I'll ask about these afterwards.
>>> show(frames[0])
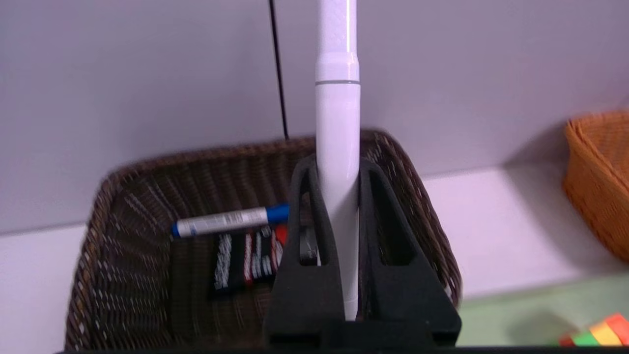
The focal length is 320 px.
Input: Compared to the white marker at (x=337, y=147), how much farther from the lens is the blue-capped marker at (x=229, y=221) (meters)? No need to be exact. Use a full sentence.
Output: The blue-capped marker at (x=229, y=221) is more remote from the camera than the white marker at (x=337, y=147) by 0.25 m.
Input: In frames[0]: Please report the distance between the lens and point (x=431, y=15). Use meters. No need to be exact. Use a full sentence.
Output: Relative to the camera, point (x=431, y=15) sits at a depth of 0.25 m.
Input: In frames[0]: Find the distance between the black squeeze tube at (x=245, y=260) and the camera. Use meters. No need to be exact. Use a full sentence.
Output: The camera sees the black squeeze tube at (x=245, y=260) at a depth of 0.32 m.
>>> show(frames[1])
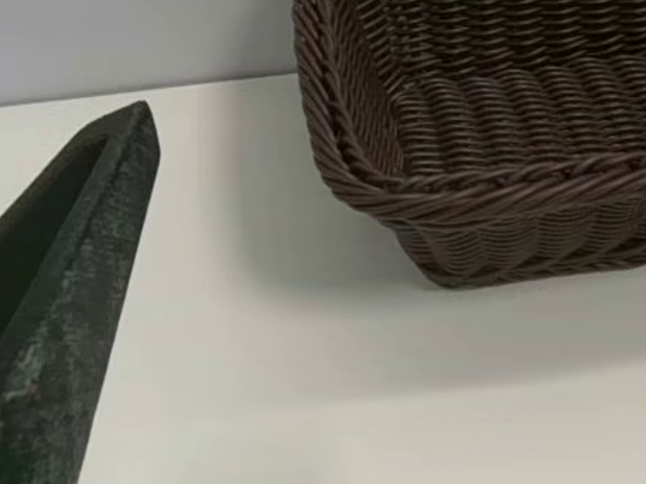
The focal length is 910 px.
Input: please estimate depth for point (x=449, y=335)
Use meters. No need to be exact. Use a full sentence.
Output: Measured from the camera, point (x=449, y=335) is 0.39 m away.
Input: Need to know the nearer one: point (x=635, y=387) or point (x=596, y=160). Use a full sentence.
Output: Comparing point (x=635, y=387) and point (x=596, y=160), the smaller distance from the camera belongs to point (x=596, y=160).
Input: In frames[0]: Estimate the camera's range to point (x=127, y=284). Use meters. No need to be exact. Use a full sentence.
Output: The depth of point (x=127, y=284) is 0.28 m.
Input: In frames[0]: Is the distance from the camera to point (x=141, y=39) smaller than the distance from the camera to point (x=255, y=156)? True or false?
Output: true
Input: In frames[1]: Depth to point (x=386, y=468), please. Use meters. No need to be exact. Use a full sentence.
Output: Measured from the camera, point (x=386, y=468) is 0.36 m away.
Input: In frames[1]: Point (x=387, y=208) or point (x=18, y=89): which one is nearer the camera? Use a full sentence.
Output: Between point (x=387, y=208) and point (x=18, y=89), the lens is nearest to point (x=387, y=208).
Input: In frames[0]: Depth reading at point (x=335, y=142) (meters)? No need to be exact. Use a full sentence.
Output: The estimated depth of point (x=335, y=142) from the camera is 0.11 m.
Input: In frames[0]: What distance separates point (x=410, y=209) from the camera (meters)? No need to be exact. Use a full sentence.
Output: Point (x=410, y=209) sits 0.29 m from the camera.
